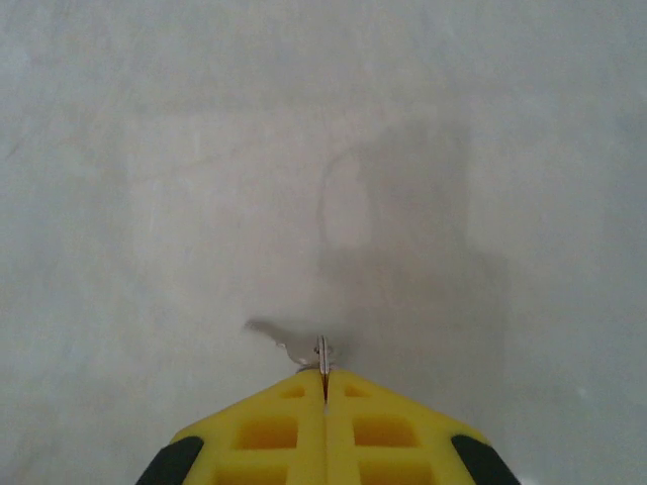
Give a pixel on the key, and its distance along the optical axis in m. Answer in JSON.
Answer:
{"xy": [321, 354], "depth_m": 0.108}

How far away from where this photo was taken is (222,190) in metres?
0.11

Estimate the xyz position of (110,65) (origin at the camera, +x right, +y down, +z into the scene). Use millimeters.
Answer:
(-58, -50, 109)

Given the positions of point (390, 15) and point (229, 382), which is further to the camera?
point (229, 382)

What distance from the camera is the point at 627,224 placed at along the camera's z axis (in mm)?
90

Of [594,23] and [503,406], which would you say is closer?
[594,23]

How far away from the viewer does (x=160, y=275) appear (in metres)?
0.12

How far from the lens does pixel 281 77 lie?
100 mm

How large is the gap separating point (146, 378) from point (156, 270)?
37 mm

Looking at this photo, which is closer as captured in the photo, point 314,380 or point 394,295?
point 314,380

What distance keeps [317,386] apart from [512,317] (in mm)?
53

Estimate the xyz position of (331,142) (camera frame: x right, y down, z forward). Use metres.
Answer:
(0.003, -0.026, 0.101)

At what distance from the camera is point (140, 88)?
10.9cm

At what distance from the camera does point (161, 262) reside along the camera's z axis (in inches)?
4.64

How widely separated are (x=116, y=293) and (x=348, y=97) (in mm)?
91

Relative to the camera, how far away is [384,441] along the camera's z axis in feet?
0.24

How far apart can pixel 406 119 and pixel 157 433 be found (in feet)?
0.41

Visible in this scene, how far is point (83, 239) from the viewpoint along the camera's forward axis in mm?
122
